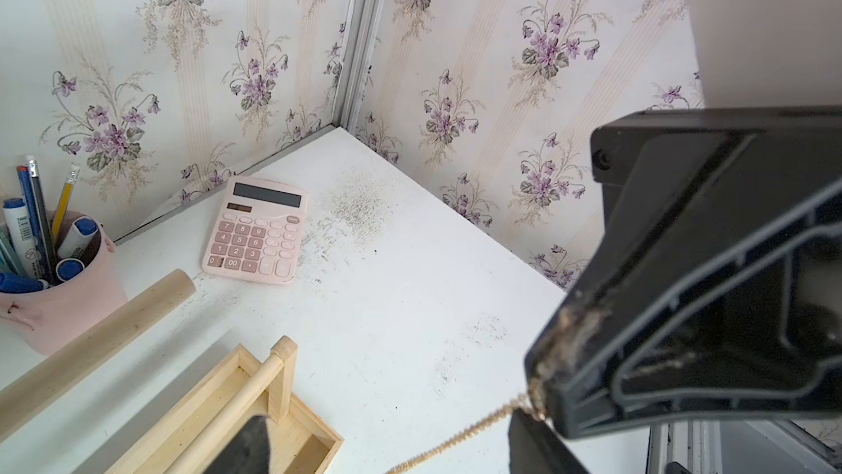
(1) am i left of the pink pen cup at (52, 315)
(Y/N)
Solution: N
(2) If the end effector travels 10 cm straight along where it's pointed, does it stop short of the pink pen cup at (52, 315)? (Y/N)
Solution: Y
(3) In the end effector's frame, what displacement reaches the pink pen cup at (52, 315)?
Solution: left by 31.4 cm, down by 14.4 cm, forward by 20.8 cm
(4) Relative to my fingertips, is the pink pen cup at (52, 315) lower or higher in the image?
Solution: higher
